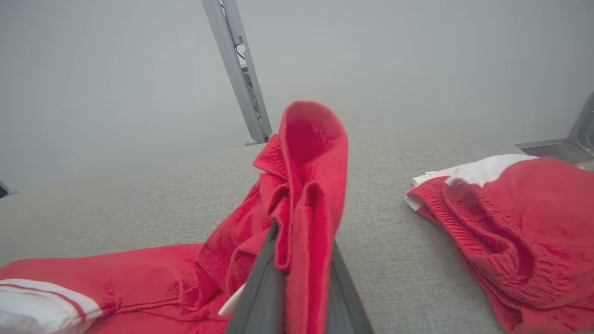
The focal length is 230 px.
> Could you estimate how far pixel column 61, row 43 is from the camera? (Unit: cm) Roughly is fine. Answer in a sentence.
Pixel column 61, row 43 lies at roughly 57 cm from the camera.
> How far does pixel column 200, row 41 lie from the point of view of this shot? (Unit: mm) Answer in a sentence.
In this image, the depth of pixel column 200, row 41 is roughly 569 mm.
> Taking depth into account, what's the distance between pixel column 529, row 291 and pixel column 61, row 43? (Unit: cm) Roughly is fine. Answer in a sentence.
The segment joining pixel column 529, row 291 and pixel column 61, row 43 has a length of 97 cm.
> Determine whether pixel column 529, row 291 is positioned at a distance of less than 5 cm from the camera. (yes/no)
No.
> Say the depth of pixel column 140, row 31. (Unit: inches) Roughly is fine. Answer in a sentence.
The range from the camera to pixel column 140, row 31 is 22 in.
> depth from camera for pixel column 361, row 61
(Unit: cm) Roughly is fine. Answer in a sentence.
Relative to the camera, pixel column 361, row 61 sits at a depth of 59 cm.
